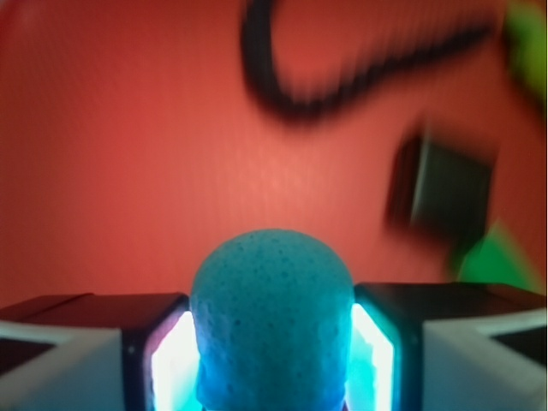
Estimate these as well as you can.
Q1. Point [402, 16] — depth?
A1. approx. 17.7 cm

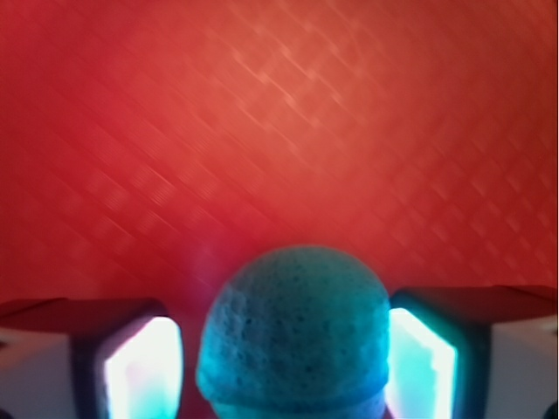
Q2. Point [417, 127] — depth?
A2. approx. 8.3 cm

